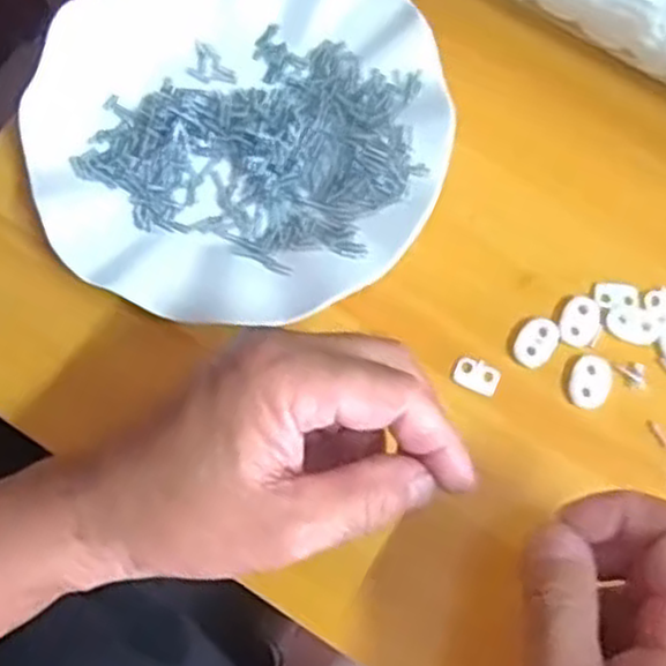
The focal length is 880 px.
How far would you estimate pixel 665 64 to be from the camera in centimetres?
40.8

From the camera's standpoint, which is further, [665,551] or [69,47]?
[69,47]

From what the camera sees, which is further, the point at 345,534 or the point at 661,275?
the point at 661,275

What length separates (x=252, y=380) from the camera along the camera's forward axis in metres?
0.277

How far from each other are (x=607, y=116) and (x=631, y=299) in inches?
3.57

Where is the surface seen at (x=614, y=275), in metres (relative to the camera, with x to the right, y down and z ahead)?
(0.125, -0.026, 0.406)

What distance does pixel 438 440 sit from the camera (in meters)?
0.295

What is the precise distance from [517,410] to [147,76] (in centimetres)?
22.8

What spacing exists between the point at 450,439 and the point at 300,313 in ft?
0.330

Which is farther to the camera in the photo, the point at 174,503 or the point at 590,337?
the point at 590,337

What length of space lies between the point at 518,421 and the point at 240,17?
8.88 inches

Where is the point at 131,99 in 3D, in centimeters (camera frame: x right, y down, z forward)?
(-9.5, -11.0, 40.9)

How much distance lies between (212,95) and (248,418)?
19.3 cm

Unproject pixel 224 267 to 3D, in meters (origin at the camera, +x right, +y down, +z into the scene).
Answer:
(-0.048, -0.029, 0.384)

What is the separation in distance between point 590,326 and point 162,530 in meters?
0.214

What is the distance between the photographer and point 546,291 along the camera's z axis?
15.90 inches

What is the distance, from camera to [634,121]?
0.425m

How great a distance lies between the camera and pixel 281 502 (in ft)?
0.909

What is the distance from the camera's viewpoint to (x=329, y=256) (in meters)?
0.382

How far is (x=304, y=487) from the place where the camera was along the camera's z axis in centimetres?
28.6

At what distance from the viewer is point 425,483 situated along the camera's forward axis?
30.2 centimetres
